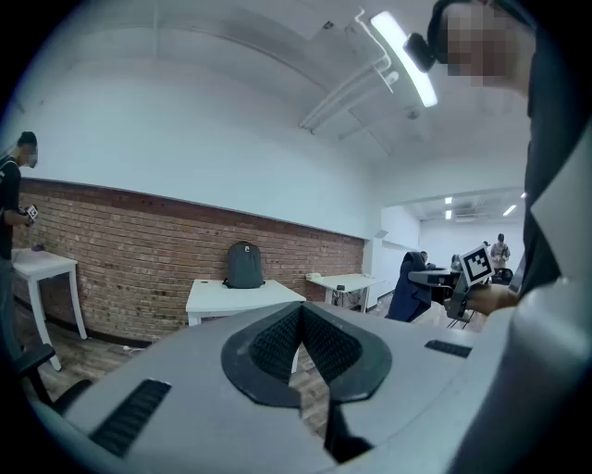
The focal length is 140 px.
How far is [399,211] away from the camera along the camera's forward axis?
3418 millimetres

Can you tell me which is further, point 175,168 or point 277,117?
point 277,117

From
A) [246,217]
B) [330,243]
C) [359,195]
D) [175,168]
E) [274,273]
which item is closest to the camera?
[175,168]

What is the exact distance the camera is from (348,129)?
186.8 cm

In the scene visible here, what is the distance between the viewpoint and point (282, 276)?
154.2cm

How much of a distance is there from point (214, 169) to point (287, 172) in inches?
29.80

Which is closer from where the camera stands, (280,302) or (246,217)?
(280,302)

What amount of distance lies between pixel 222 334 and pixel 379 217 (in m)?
2.837

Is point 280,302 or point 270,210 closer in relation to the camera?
point 280,302

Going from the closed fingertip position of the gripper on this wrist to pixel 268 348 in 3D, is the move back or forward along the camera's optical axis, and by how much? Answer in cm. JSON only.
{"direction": "back", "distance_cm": 4.2}

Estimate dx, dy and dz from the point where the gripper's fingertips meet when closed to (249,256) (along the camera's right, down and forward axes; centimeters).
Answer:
(-43.5, 14.2, 107.0)

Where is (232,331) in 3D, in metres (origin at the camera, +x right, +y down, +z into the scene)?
(-0.037, 0.055, 0.066)

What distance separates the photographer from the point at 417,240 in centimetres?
479.8

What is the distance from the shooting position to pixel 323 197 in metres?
1.771

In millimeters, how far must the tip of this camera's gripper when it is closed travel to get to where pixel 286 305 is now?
19

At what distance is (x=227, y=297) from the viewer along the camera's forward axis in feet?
2.666

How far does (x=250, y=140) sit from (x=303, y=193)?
82.1 centimetres

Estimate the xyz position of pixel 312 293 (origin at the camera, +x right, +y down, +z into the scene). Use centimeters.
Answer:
(19.2, 79.3, 177.3)

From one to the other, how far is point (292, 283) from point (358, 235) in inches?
53.28

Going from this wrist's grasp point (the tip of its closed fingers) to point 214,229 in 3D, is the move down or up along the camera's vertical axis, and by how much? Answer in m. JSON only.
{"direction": "up", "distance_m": 0.105}

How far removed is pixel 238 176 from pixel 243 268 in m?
0.828

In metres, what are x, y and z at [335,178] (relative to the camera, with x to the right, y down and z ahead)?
(0.554, -0.838, 1.939)

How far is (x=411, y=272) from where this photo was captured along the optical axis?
28.0 centimetres

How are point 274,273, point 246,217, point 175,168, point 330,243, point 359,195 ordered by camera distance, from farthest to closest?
point 359,195 → point 330,243 → point 274,273 → point 246,217 → point 175,168

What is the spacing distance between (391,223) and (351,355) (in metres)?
3.732

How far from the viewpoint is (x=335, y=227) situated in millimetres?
1876

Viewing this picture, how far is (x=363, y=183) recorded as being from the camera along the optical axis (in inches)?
94.69
